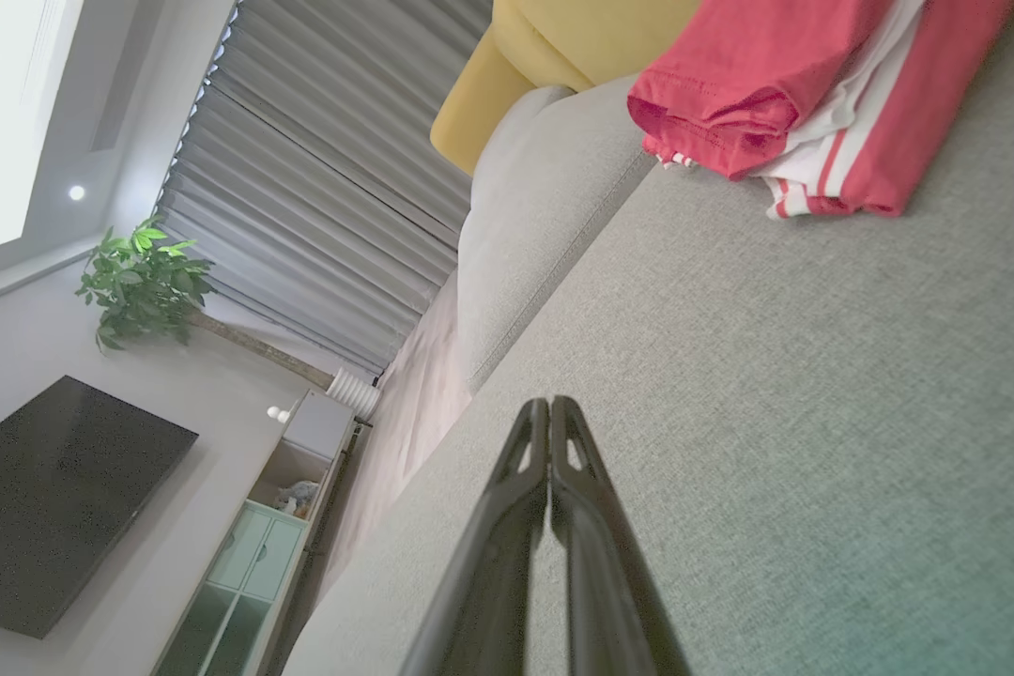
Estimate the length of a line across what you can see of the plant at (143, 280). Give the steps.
Actual span ≈ 69.4 cm
Opposite edges: (139, 226), (148, 337)
Span in pixels = √((148 − 139)² + (337 − 226)²) = 111 px
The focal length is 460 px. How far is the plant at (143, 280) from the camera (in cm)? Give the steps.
Depth = focal length × actual span / span in pixels = 460 × 69.4 / 111 = 287.6 cm
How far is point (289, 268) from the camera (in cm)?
356.0
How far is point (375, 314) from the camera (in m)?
3.810
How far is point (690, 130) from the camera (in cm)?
25.1
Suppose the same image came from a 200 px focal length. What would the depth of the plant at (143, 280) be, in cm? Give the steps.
Depth = focal length × actual span / span in pixels = 200 × 69.4 / 111 = 125.0 cm
